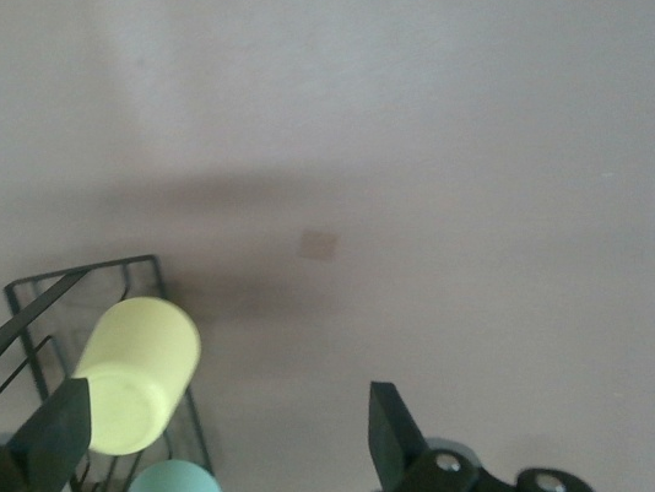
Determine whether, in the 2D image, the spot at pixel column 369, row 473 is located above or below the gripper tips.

below

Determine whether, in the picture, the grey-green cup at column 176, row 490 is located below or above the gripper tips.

below

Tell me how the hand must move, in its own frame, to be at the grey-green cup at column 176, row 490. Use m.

left: 0.051, then down: 0.152, then forward: 0.155

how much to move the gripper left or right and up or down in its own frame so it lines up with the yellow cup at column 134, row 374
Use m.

left: 0.060, then down: 0.037

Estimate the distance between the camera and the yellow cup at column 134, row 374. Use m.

0.260

